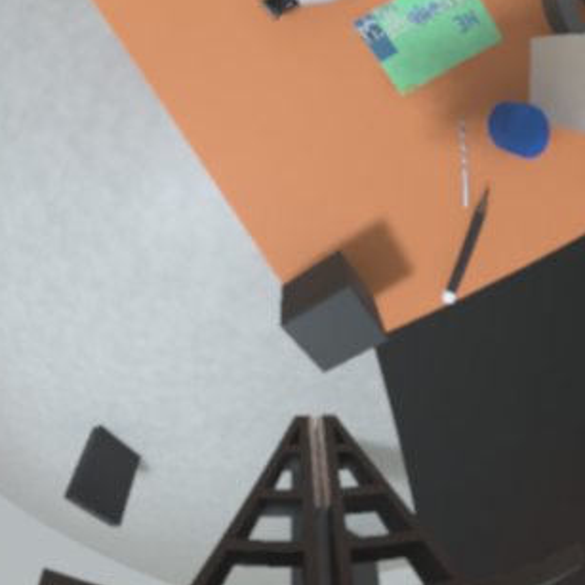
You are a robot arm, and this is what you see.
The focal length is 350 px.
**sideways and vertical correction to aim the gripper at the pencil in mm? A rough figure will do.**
right 119, up 4

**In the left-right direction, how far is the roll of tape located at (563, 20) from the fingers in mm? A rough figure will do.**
right 168

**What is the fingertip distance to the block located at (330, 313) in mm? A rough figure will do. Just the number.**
104

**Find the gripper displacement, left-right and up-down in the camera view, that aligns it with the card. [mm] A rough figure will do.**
right 76, up 147

